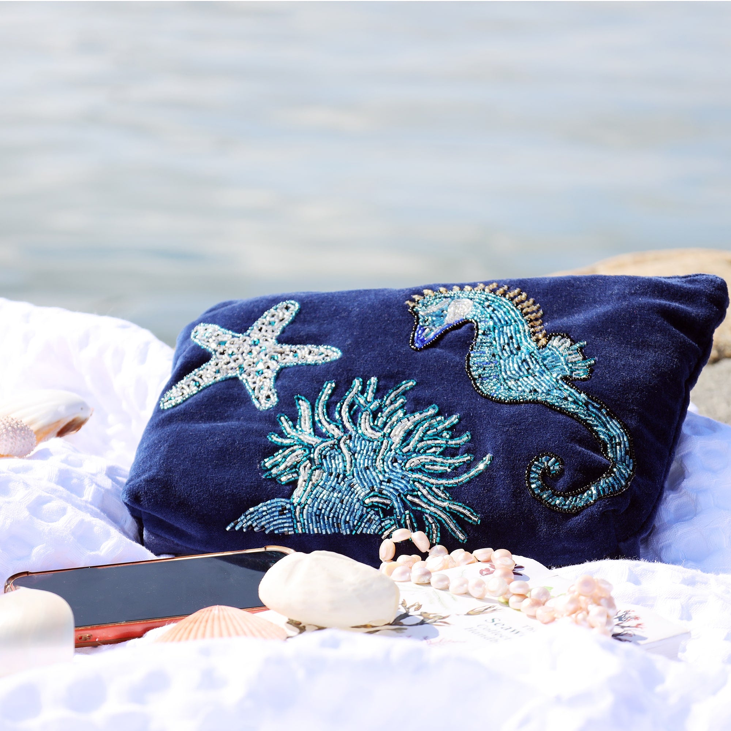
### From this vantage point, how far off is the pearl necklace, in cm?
51.5 cm.

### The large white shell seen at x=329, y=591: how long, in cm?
5.3 cm.

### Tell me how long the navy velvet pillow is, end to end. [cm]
30.0 cm.

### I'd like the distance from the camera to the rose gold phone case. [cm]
49.7 cm.

